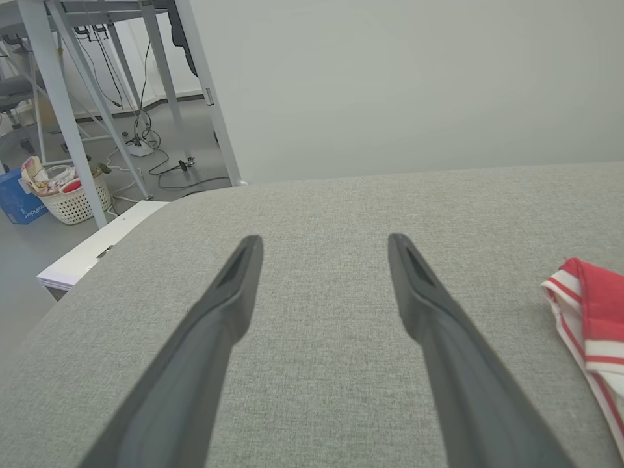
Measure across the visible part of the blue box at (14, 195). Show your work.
Physical size: about 22.8 cm
Edge pixels: (2, 174), (31, 222)
Apparent size = sqrt((31 - 2)^2 + (222 - 174)^2) = 56 px
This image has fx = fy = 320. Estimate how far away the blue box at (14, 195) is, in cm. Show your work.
Distance = focal length * physical size / apparent size = 320 * 22.8 / 56 = 130.3 cm
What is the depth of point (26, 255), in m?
1.189
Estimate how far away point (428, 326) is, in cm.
7.8
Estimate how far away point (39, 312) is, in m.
0.907
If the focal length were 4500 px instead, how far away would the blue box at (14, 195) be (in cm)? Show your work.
Distance = focal length * physical size / apparent size = 4500 * 22.8 / 56 = 1832.1 cm
